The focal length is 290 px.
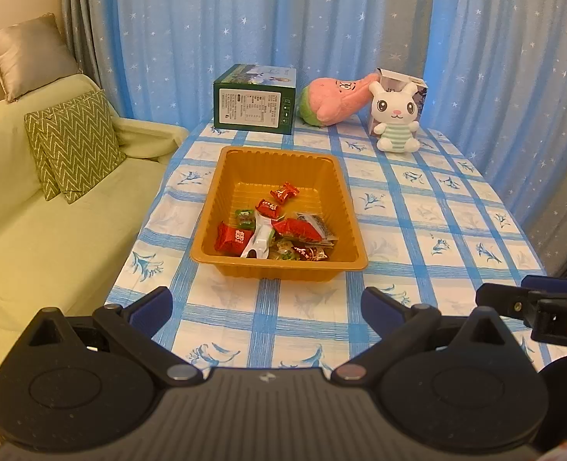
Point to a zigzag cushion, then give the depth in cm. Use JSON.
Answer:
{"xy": [73, 140], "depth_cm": 88.5}

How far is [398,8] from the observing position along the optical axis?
0.636 m

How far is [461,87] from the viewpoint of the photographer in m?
0.783

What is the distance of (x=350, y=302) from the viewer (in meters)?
0.378

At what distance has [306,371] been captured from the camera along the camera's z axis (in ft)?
0.203

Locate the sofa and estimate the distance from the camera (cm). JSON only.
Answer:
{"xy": [23, 238], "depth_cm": 76.9}

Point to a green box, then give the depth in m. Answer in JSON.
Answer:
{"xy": [255, 103], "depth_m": 0.660}

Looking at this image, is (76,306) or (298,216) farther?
(76,306)

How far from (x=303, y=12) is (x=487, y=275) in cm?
94.1

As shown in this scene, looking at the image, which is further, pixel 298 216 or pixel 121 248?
pixel 121 248

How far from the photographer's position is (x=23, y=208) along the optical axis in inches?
33.35

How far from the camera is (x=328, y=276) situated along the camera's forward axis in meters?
0.385

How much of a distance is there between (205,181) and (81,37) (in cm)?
128.4

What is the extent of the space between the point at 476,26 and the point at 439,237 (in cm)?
77.2

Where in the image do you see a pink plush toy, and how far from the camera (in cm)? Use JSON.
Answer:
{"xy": [333, 98], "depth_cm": 70.2}

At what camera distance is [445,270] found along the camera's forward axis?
0.432m

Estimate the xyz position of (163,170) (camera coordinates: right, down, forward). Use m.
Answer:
(-0.513, -0.255, 1.142)

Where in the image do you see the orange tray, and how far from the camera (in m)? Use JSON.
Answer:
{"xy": [280, 160], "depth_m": 0.524}

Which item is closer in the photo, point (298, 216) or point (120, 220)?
point (298, 216)

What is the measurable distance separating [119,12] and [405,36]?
1.193 metres

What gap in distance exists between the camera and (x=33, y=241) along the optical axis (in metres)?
0.771

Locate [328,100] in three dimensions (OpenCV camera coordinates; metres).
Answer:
(0.121, -0.341, 0.701)

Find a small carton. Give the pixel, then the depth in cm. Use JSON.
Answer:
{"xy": [420, 100], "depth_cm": 66.8}
